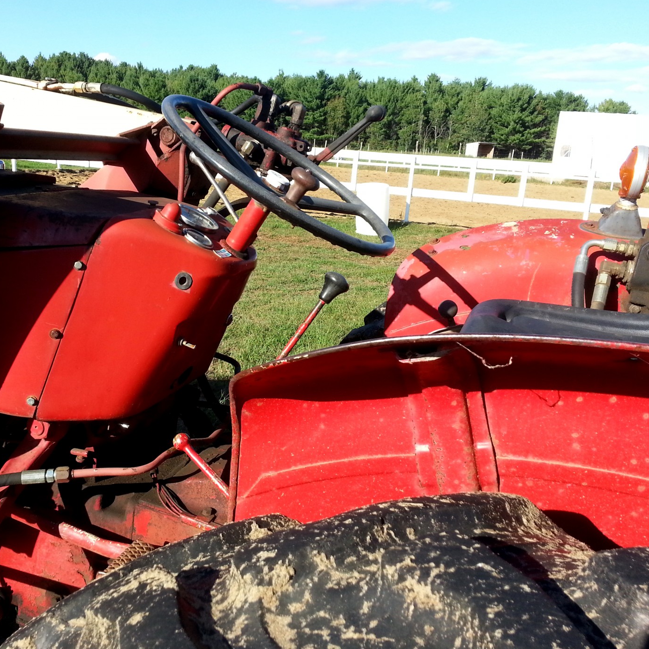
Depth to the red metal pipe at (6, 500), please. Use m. The camera is 1.64 meters from the red metal pipe at (6, 500).
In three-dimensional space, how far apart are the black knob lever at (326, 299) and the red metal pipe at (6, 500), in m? I get 0.72 meters.
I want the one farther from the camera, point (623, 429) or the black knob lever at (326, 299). The black knob lever at (326, 299), by depth.
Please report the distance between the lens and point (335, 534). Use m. 1.18 meters.
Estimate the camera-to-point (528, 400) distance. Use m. 1.32 meters from the camera.
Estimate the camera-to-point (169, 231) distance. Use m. 1.51 meters or so.
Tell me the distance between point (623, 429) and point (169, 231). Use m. ~0.74 meters
